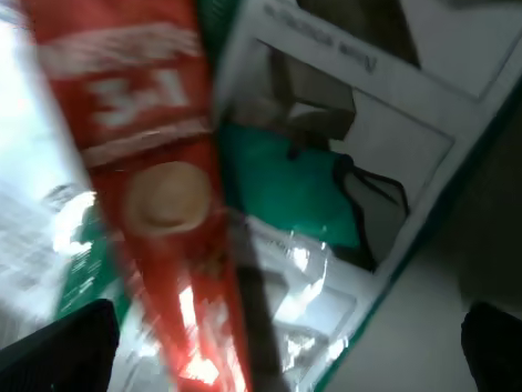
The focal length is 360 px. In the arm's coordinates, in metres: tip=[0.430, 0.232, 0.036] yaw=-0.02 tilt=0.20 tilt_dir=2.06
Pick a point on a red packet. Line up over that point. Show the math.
Red packet: at (118, 38)
Where the gripper would land: (283, 315)
Offset right in the image ≈ -0.033 m
Offset up in the image ≈ 0.068 m
Image right, in the arm's axes = (cos(yaw), sin(yaw)) = (cos(-0.02), sin(-0.02)) = (1.000, -0.020)
Image up, in the arm's axes = (-sin(yaw), cos(yaw)) = (0.020, 1.000)
Move = offset right · image right + offset up · image up = -0.033 · (1.000, -0.020) + 0.068 · (0.020, 1.000) = (-0.032, 0.069) m
Goal = tip + move = (0.430, 0.232) + (-0.032, 0.069) = (0.398, 0.301) m
Length of the move = √((-0.032)² + 0.069²) = 0.076 m
Already lined up (within 0.02 m)? 0.076 ≥ 0.02, so no
